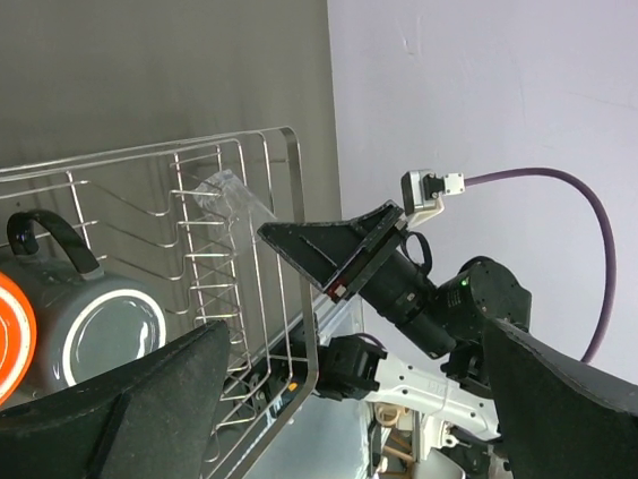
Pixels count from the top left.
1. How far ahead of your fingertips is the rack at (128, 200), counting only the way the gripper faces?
The rack at (128, 200) is 22.1 centimetres ahead.
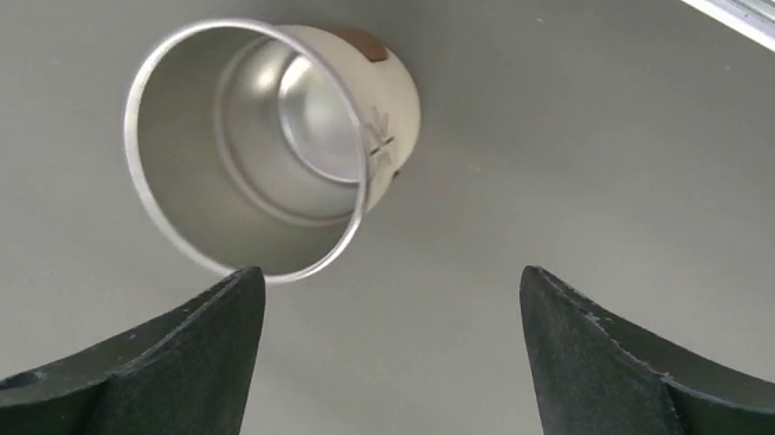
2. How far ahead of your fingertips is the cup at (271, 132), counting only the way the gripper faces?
The cup at (271, 132) is 9.0 centimetres ahead.
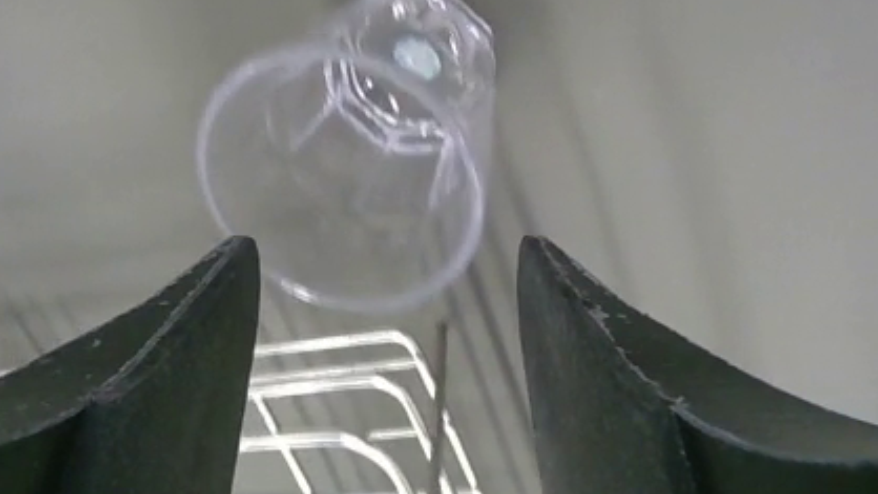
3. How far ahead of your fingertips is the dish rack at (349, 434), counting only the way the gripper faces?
The dish rack at (349, 434) is 3.5 centimetres ahead.
